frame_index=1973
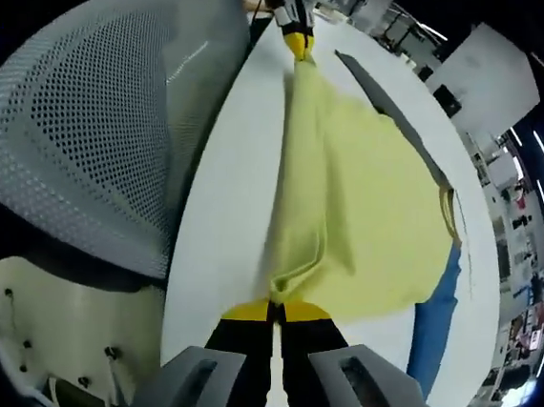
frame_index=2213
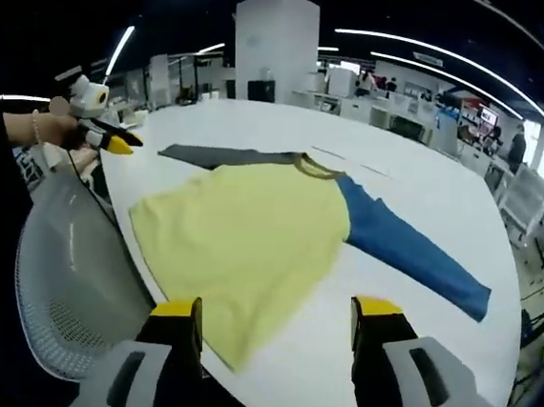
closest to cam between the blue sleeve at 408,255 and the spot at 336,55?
blue sleeve at 408,255

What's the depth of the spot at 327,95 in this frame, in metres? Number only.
2.275

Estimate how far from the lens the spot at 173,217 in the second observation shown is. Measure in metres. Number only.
0.336

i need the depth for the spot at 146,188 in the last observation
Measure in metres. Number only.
0.426

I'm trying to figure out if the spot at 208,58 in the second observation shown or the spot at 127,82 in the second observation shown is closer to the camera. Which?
spot at 127,82 in the second observation shown

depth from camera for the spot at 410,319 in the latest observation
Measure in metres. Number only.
0.181

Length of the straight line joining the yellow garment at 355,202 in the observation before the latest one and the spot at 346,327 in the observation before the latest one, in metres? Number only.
0.129

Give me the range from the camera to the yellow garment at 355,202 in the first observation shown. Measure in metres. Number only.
0.206

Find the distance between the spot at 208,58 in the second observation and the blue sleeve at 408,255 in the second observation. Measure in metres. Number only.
6.434

